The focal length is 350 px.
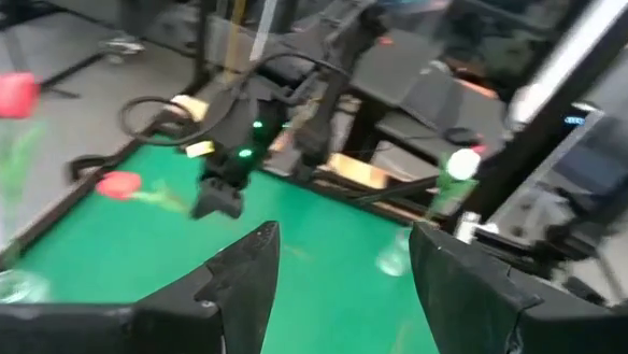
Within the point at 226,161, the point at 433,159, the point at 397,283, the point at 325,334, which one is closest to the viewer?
the point at 226,161

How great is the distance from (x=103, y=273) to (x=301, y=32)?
479mm

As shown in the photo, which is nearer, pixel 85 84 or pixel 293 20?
pixel 293 20

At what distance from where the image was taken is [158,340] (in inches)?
1.59

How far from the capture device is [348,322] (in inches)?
24.02

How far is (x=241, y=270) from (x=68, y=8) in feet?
11.634

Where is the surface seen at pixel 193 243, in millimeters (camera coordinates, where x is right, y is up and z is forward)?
(-221, -122, 635)

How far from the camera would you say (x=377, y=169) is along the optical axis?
0.934 metres

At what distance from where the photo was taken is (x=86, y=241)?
0.581 m

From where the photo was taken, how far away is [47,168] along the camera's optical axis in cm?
163.5

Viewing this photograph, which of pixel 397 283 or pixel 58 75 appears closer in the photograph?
pixel 397 283

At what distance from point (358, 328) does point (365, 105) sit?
2.036 ft

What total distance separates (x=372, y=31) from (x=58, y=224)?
612 millimetres

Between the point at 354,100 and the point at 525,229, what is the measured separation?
5.652ft

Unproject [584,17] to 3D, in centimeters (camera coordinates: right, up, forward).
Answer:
(219.7, 129.3, 281.2)

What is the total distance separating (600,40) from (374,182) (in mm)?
516

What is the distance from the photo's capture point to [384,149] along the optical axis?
1024 millimetres

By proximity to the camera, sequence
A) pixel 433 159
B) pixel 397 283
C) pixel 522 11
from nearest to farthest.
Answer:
pixel 397 283 → pixel 433 159 → pixel 522 11

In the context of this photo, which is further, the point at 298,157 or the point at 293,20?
the point at 293,20

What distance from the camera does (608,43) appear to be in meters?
0.505

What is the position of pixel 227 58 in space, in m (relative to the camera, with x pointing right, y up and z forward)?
(-0.657, 0.900, 2.644)

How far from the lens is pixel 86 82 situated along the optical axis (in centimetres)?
216.3

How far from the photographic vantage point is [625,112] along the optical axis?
2208mm
